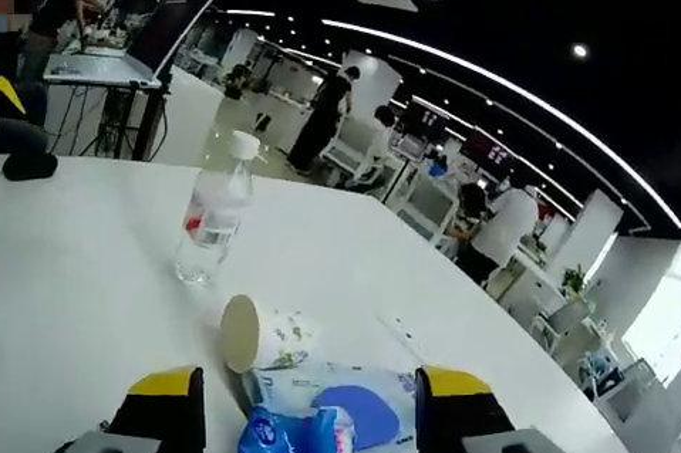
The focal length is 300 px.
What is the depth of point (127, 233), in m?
0.336
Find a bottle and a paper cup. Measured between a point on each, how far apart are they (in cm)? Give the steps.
Bottle: pixel (222, 193), depth ≈ 27.8 cm
Paper cup: pixel (263, 338), depth ≈ 23.4 cm
Gap across the image ≈ 13.3 cm
Depth gap = 27.8 - 23.4 = 4.4 cm
Straight-line distance = √(gap across the image² + depth gap²) = √(13.3² + 4.4²) = 14.0 cm
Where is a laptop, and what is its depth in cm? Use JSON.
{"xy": [137, 66], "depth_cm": 55.0}
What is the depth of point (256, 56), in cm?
520.6
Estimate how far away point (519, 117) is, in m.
4.021
